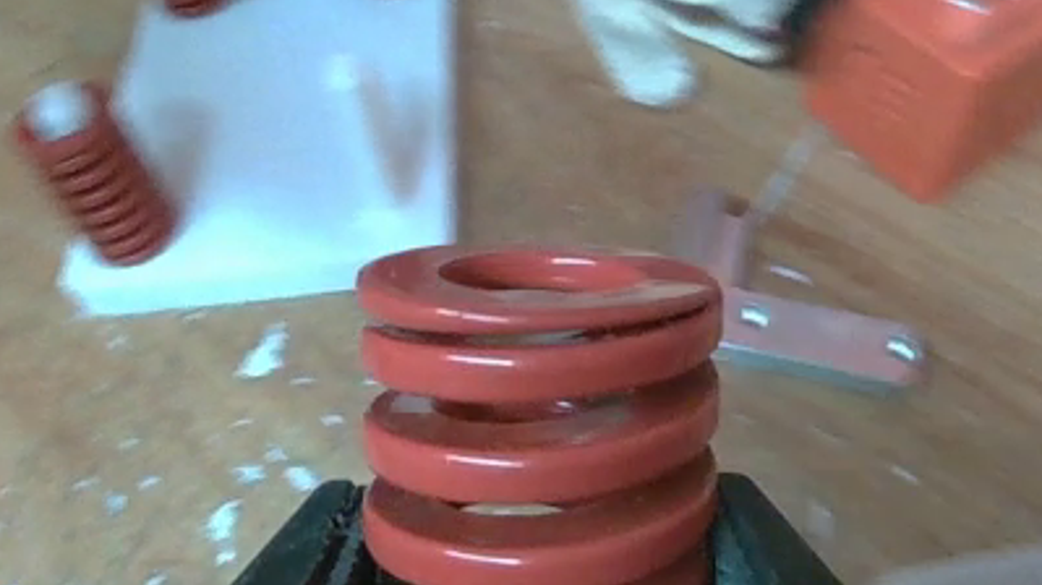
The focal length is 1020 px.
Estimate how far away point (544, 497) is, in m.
0.069
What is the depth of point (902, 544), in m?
0.248
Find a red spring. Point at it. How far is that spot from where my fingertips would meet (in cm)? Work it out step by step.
Where the fingertips would meet: at (541, 527), depth ~ 9.6 cm
Red spring: at (549, 377), depth ~ 6.8 cm
Ahead = object depth - fingertip depth = 6.8 - 9.6 = -2.8 cm
Right of the fingertips ~ 0.0 cm
Down from the fingertips ~ -2.0 cm
Total distance = sqrt(ahead**2 + right**2 + down**2) = sqrt((-2.8)**2 + 0.0**2 + (-2.0)**2) = 3.4 cm
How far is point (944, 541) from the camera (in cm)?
24.7
